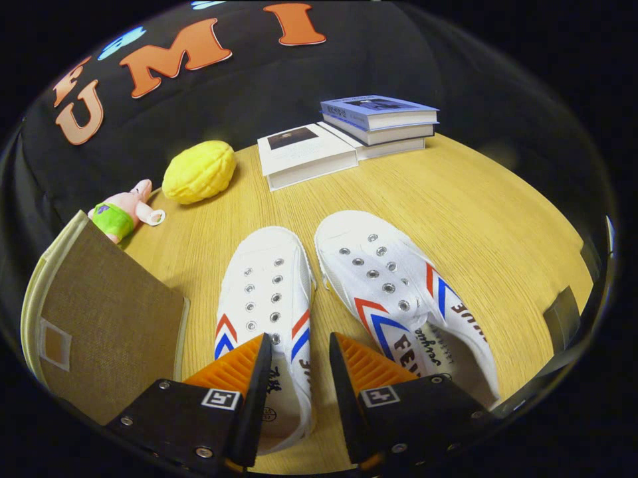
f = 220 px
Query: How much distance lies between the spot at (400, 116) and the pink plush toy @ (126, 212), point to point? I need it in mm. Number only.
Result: 604
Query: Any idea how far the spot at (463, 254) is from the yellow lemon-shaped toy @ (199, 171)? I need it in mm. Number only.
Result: 413
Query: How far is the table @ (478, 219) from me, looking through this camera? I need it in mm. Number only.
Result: 215
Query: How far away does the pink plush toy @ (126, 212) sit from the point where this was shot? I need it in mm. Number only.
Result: 351
